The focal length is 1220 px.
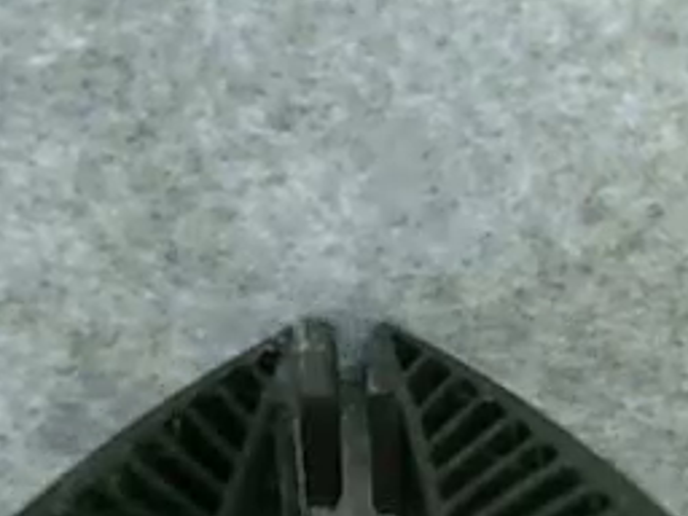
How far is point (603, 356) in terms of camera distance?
0.125 m

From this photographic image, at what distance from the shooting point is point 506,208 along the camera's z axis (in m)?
0.120

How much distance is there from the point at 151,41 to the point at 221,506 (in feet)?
0.140

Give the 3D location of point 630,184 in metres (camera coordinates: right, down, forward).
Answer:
(0.028, -0.007, 0.120)

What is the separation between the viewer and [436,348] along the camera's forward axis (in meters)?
0.124

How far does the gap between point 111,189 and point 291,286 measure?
2.0cm

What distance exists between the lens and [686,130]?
118 mm

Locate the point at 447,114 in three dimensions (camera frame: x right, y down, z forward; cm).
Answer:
(1.0, -1.4, 11.7)

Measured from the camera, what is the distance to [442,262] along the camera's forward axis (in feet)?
0.398

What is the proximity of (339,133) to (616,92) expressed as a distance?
0.089 feet

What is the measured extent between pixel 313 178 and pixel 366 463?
0.031 m

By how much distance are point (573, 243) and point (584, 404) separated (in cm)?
1.8

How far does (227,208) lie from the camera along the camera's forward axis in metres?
0.119

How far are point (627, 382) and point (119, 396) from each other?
52mm

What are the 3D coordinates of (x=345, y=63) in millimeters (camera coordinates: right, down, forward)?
(0, -18, 115)

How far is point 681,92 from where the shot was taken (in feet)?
0.384

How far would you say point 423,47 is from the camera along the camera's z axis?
4.51 inches

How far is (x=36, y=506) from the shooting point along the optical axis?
98 millimetres
